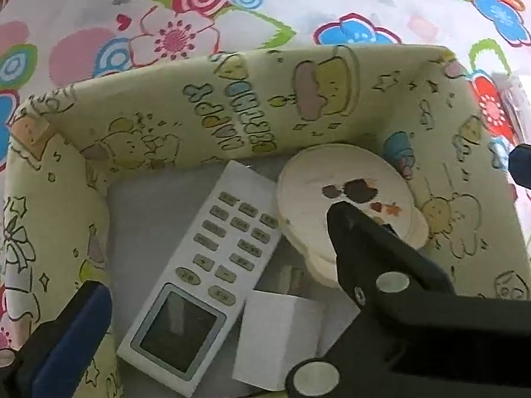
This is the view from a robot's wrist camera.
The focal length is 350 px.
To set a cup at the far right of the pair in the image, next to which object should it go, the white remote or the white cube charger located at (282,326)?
the white cube charger
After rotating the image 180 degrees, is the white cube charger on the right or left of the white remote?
left
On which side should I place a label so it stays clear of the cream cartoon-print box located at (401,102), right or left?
left
